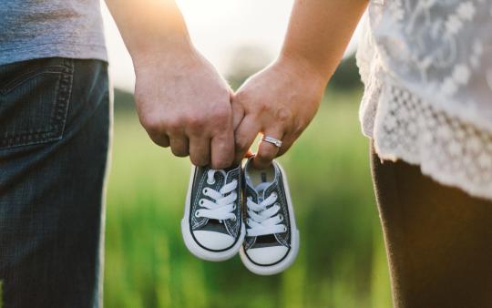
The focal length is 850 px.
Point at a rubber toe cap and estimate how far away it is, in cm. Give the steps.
Position in the image: (213, 240)
Opposite edges: (193, 234), (232, 243)
Size in the image = sqrt((232 - 193)^2 + (243 - 234)^2) = 40 px
Real size ≈ 3.8 cm
Distance = focal length * real size / size in the image = 850 * 3.8 / 40 = 80.8 cm
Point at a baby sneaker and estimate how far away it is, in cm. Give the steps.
Position in the image: (268, 220)
Opposite edges: (265, 169), (271, 274)
Size in the image = sqrt((271 - 265)^2 + (274 - 169)^2) = 105 px
Real size ≈ 10.6 cm
Distance = focal length * real size / size in the image = 850 * 10.6 / 105 = 85.8 cm
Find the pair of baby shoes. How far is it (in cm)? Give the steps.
Position in the image: (241, 217)
Opposite edges: (188, 189), (298, 246)
Size in the image = sqrt((298 - 188)^2 + (246 - 189)^2) = 124 px
Real size ≈ 12.3 cm
Distance = focal length * real size / size in the image = 850 * 12.3 / 124 = 84.3 cm
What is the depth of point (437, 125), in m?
0.576
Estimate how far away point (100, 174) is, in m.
0.865
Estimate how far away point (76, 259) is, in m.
0.845
